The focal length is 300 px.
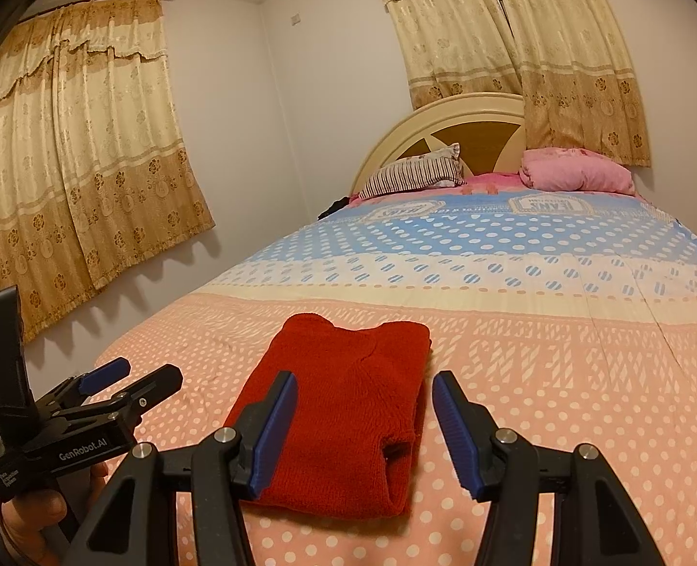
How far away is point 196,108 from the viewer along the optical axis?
5.091 ft

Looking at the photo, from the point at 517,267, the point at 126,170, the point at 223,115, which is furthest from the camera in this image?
the point at 223,115

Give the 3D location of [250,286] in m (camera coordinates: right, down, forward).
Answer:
(-0.260, 0.008, 0.758)

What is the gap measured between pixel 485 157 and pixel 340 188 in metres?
1.110

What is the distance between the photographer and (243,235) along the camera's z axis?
1977 mm

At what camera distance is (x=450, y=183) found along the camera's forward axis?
58.67 inches

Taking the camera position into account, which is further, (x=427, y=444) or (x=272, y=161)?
(x=272, y=161)

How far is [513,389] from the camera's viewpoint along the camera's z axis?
0.253m

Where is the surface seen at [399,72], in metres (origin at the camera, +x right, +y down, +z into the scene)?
(0.318, -1.418, 1.616)

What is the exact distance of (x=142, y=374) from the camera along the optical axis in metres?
0.462

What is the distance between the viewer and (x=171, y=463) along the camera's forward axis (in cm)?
6.4

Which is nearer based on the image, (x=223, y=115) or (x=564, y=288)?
(x=564, y=288)

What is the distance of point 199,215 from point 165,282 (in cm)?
44.7

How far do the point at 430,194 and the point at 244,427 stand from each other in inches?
58.20

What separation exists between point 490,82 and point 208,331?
1913 mm

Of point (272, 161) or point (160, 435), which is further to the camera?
point (272, 161)

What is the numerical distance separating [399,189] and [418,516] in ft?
5.388

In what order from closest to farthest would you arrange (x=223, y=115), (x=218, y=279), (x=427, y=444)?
1. (x=427, y=444)
2. (x=218, y=279)
3. (x=223, y=115)

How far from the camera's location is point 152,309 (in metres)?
1.443

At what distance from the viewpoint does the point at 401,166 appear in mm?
1650

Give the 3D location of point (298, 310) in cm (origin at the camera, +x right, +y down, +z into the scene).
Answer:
(-9.4, 5.1, 55.7)

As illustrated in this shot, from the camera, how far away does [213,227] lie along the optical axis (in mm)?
1689

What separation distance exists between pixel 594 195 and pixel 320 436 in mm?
1322
